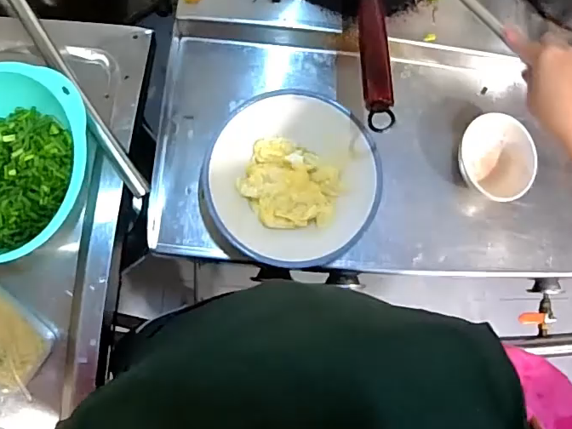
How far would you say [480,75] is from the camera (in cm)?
70.6

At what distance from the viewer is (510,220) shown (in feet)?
2.201

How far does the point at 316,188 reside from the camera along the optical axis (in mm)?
621

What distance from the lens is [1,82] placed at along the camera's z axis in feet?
1.841

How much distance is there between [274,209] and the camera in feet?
1.986

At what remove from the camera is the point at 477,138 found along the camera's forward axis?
0.643 meters

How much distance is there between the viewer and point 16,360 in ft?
1.720

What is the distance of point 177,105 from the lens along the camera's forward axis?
65.4 cm

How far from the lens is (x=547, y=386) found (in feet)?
0.904

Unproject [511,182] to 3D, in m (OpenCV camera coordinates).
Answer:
(0.305, -0.035, 0.660)
